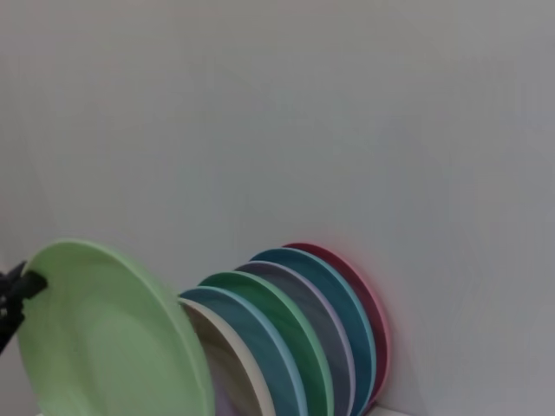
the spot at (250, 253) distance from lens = 25.3 in
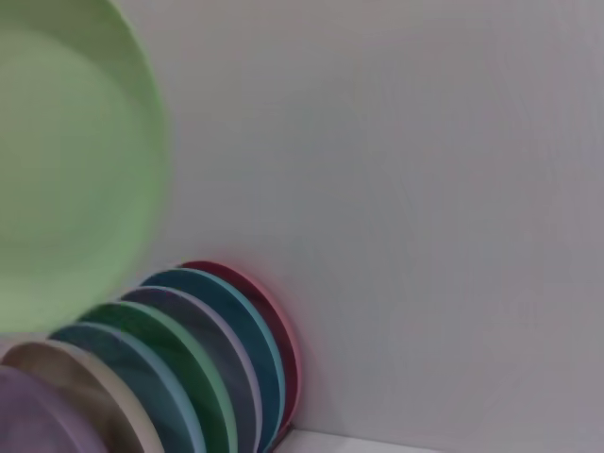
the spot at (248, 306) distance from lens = 19.2 in
